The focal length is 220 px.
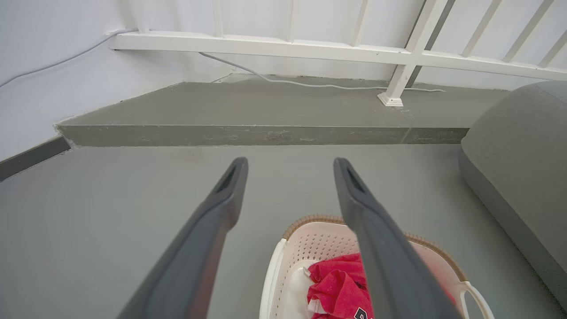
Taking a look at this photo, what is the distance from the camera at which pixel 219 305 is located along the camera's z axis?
0.37 m

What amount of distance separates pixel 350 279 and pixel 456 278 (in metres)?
0.16

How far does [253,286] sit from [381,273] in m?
0.40

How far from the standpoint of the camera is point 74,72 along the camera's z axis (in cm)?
50.2

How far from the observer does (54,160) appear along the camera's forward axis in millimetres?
545

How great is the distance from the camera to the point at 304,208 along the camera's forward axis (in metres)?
0.52

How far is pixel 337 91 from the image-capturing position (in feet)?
2.61

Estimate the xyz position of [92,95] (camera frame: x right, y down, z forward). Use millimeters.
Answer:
(-503, -153, 560)

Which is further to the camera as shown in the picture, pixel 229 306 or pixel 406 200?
pixel 406 200

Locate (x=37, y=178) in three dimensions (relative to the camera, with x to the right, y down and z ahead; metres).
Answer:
(-0.597, 0.062, 0.502)

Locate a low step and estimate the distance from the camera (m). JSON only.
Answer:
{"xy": [266, 133], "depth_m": 0.628}

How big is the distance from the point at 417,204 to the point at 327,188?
23.8 cm

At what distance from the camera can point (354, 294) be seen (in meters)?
0.32

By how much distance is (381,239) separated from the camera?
0.220 ft

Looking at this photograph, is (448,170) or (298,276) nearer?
(298,276)

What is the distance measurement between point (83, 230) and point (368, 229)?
580 millimetres

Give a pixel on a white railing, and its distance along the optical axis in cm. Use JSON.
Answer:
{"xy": [310, 47], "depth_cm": 59.5}

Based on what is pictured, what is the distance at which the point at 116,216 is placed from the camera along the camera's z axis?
459mm

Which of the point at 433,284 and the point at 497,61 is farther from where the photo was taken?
the point at 497,61
